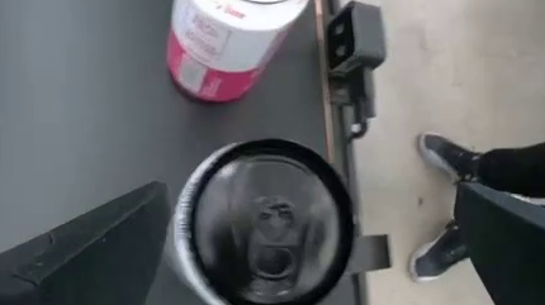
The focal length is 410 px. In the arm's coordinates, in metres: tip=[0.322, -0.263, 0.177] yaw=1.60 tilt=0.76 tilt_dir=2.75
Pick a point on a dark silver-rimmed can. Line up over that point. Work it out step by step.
Dark silver-rimmed can: pixel (262, 227)
Spot straight below the gripper: (303, 209)
Offset right in the picture ≈ -0.012 m
Offset up in the picture ≈ -0.006 m
Picture right, in the arm's axes = (cos(yaw), sin(yaw)) = (cos(1.60), sin(1.60)) = (-0.029, 1.000)
Picture up, in the arm's axes = (-sin(yaw), cos(yaw)) = (-1.000, -0.029)
Move = offset right × picture right + offset up × picture up = -0.012 × (-0.029, 1.000) + (-0.006) × (-1.000, -0.029) = (0.006, -0.012) m
Goal = tip + move = (0.322, -0.263) + (0.006, -0.012) = (0.328, -0.275) m
Length of the move = √(0.006² + (-0.012)²) = 0.013 m
Lined up before the move (within 0.02 m)? 0.013 < 0.02, so yes
